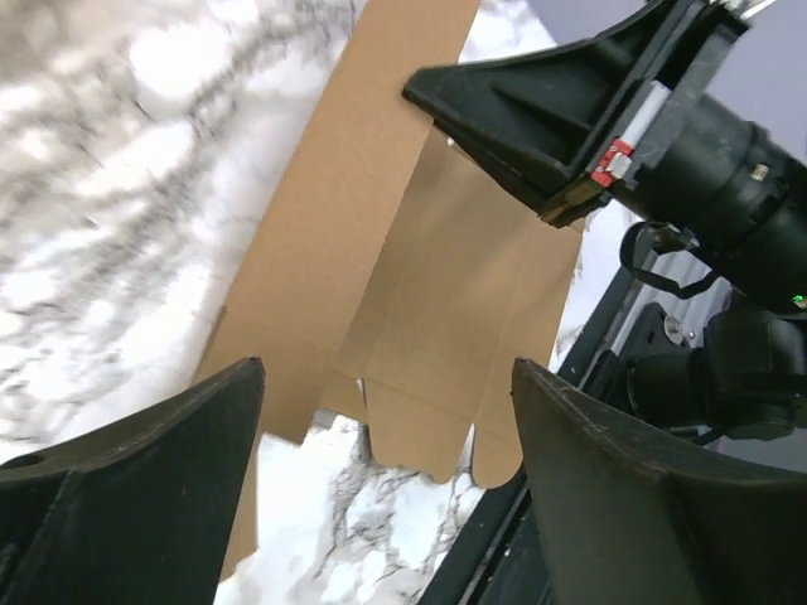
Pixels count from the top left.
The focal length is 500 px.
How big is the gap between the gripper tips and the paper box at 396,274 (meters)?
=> 0.189 m
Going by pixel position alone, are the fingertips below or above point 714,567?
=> above
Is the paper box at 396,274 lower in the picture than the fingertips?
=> no
